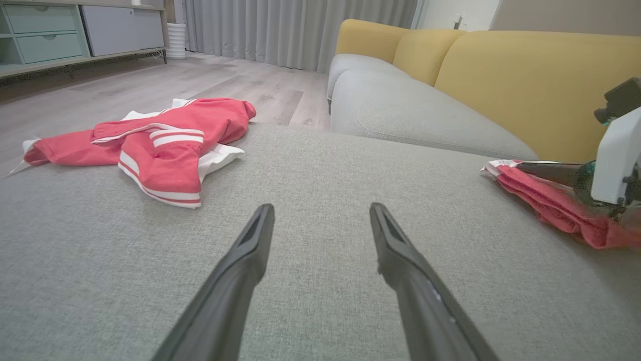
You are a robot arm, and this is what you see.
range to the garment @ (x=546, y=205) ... 0.27 metres
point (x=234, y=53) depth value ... 3.41 metres
